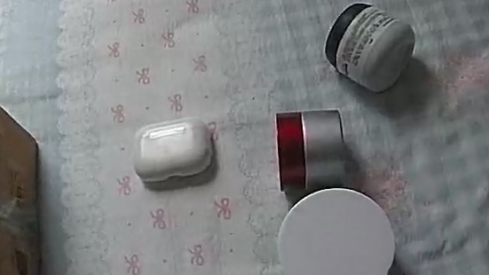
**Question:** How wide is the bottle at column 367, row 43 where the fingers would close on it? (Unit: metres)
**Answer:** Somewhere near 0.059 metres.

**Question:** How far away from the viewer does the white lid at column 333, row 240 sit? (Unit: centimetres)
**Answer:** Maybe 31.6 centimetres.

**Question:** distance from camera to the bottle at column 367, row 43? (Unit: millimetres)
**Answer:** 366 millimetres.

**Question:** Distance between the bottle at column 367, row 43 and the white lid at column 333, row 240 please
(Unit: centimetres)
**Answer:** 13.9 centimetres

